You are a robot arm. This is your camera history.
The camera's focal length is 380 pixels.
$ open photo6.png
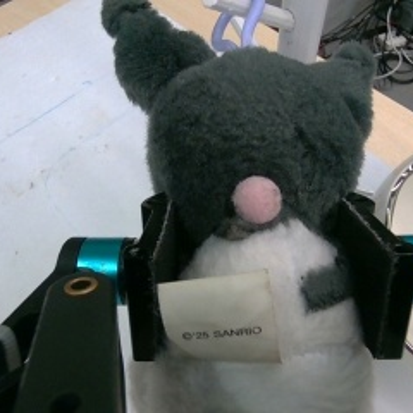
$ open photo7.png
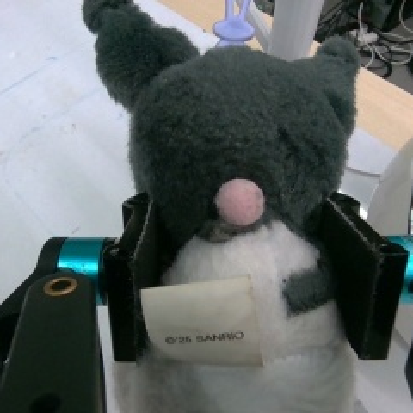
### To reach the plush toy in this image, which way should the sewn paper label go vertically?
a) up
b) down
a

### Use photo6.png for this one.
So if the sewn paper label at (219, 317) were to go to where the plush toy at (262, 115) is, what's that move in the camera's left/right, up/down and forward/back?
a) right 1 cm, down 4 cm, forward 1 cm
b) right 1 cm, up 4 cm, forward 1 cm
b

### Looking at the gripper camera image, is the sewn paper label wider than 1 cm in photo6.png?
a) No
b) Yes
b

